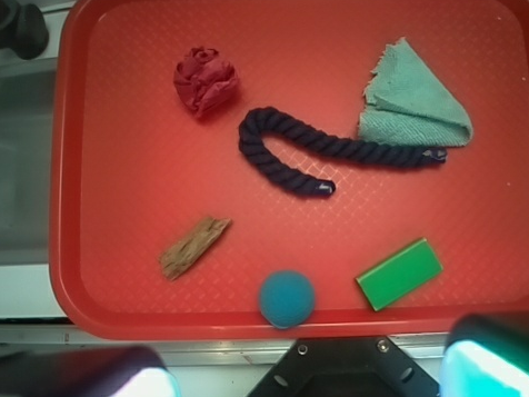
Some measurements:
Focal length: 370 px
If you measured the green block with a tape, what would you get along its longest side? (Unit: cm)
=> 6.3
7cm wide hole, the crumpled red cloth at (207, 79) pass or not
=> Yes
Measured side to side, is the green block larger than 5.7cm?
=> No
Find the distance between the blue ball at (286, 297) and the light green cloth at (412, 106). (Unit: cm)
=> 17.3
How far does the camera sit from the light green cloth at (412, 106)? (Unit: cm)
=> 27.9
